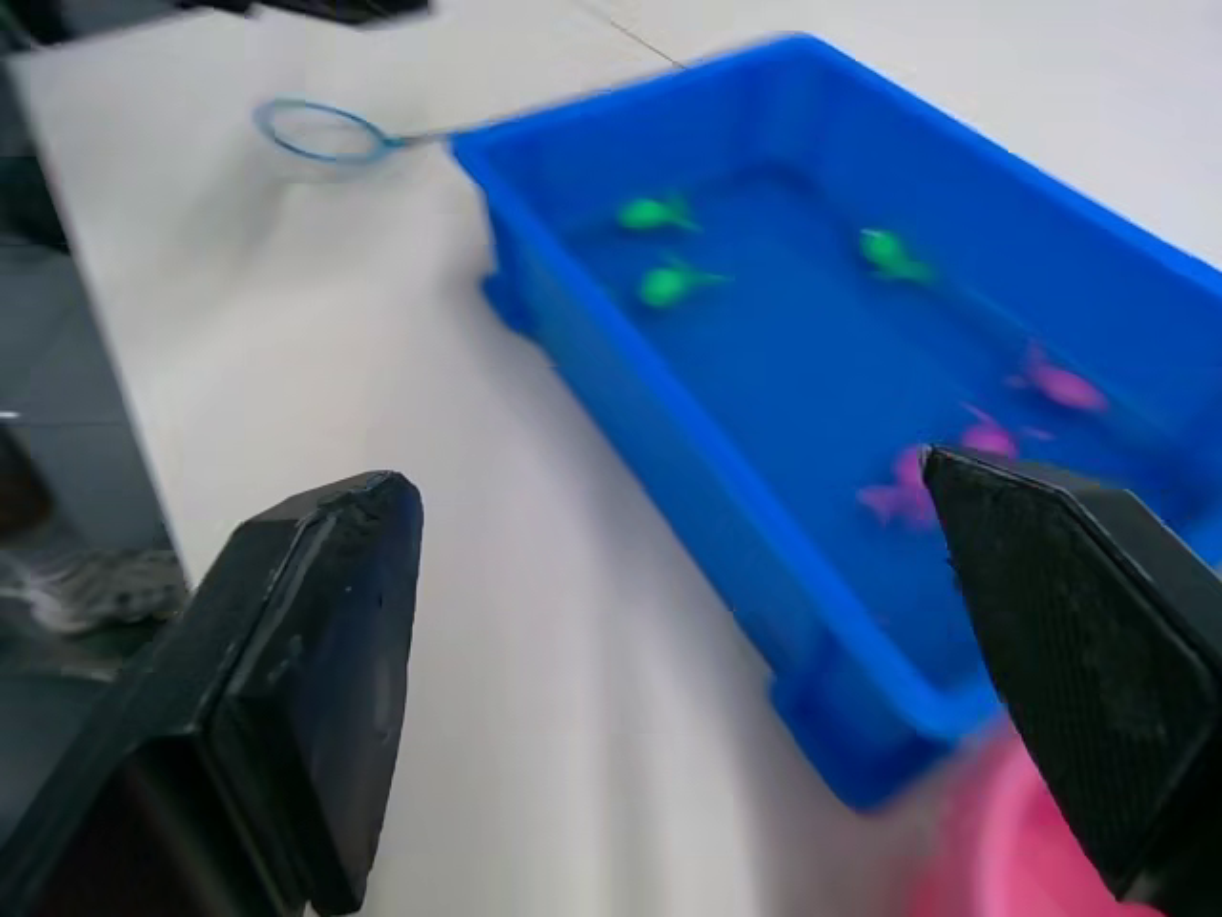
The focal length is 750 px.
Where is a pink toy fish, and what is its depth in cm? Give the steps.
Location: (1062, 386)
Endpoints: (1024, 365), (1098, 411)
Apparent size = √((1098 - 1024)² + (411 - 365)²) = 87 px
Physical size ≈ 3.3 cm
Depth = focal length · physical size / apparent size = 750 · 3.3 / 87 = 28.4 cm
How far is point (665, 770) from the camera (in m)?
0.236
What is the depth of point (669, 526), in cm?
29.2
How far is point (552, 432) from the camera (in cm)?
32.2
